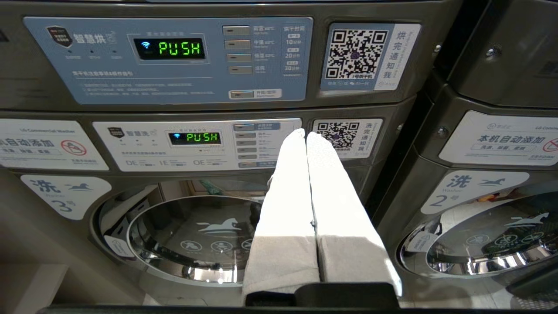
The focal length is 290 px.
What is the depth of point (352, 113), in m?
0.40
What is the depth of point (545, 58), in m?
0.34
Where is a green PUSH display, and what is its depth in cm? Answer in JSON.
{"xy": [202, 137], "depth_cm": 40.8}
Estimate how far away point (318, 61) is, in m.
0.33
